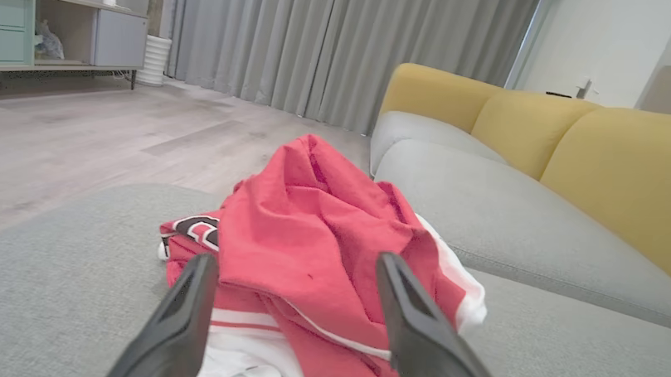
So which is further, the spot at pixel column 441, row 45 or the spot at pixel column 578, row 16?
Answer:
spot at pixel column 441, row 45
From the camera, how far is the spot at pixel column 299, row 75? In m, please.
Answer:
3.7
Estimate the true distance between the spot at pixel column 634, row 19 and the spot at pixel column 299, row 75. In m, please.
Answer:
2.4
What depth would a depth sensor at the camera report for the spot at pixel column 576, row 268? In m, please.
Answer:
0.7
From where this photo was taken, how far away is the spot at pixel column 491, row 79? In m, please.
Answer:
3.6
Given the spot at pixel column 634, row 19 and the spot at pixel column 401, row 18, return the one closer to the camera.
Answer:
spot at pixel column 634, row 19
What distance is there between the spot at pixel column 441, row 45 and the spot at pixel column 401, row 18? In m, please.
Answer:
0.4
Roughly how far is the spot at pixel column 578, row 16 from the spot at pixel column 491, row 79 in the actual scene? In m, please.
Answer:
1.0
